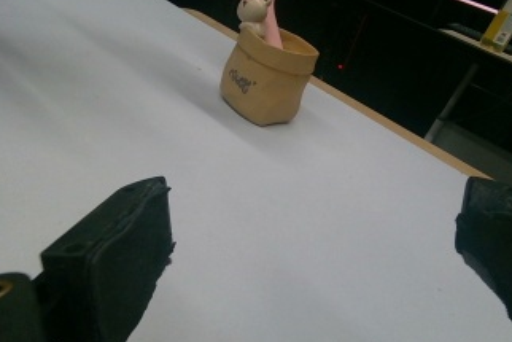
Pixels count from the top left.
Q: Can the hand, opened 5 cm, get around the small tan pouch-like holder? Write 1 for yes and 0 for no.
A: 0
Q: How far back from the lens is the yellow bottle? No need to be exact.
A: about 110 cm
